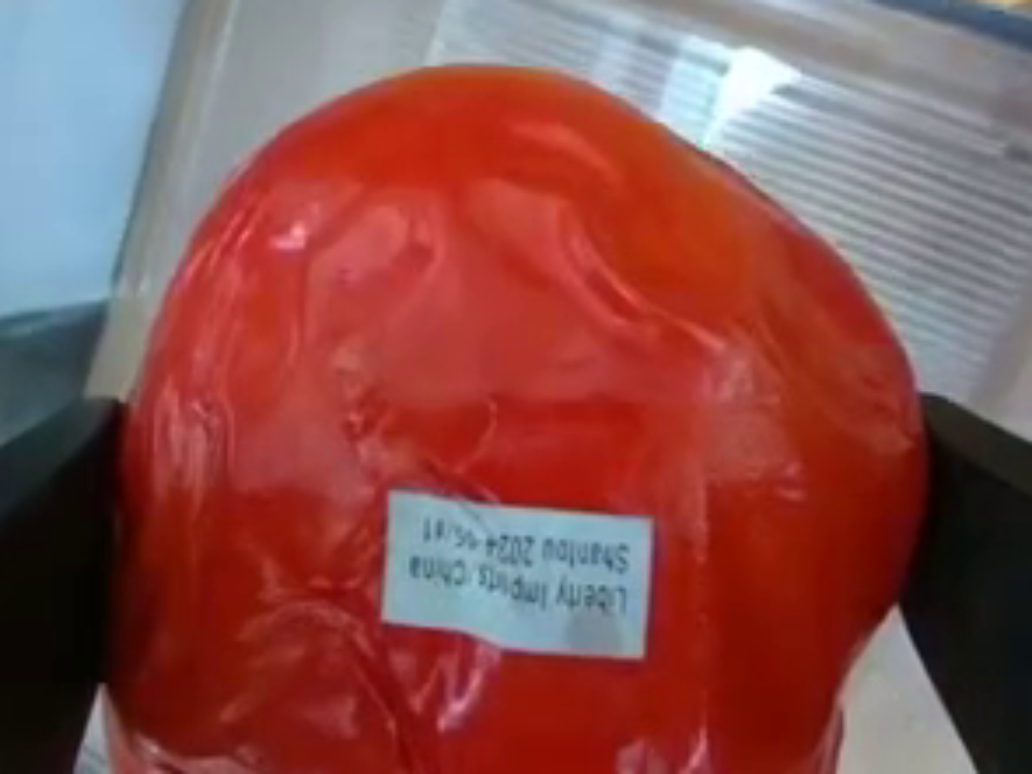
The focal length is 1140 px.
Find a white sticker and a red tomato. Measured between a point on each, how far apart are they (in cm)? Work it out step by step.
White sticker: at (522, 579), depth ≈ 8.1 cm
Red tomato: at (509, 316), depth ≈ 8.4 cm
Gap across the image ≈ 1.9 cm
Depth gap = 8.4 - 8.1 = 0.3 cm
Straight-line distance = √(gap across the image² + depth gap²) = √(1.9² + 0.3²) = 1.9 cm
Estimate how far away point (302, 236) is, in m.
0.090
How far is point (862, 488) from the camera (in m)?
0.086
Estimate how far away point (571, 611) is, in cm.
8.0
